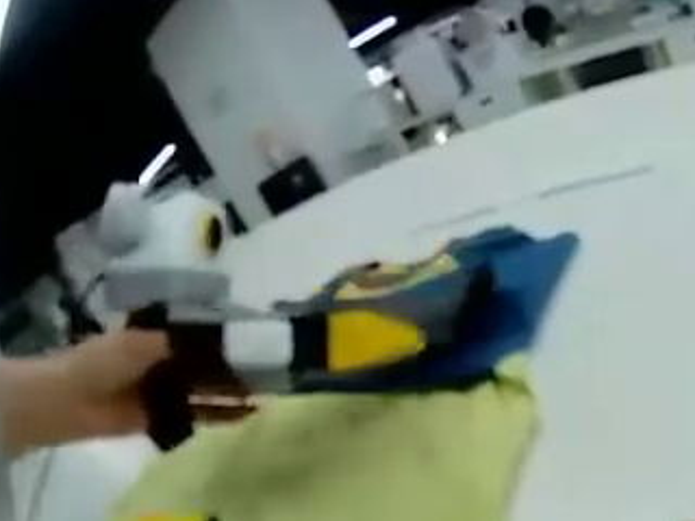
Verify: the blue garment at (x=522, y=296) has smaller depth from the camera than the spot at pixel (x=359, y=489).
no
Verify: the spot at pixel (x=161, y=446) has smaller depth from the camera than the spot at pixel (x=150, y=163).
yes
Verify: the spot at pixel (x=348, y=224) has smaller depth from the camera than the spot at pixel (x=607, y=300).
no
